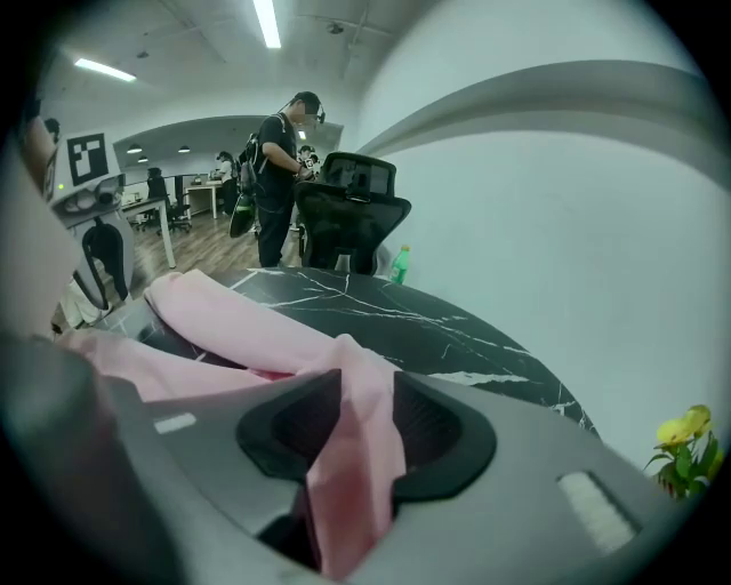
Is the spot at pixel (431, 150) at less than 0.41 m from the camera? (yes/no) no
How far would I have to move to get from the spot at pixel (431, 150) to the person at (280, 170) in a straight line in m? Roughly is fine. roughly 1.06 m
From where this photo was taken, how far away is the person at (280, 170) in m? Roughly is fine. I'd say 1.04 m.
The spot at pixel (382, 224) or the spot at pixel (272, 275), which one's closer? That would be the spot at pixel (272, 275).
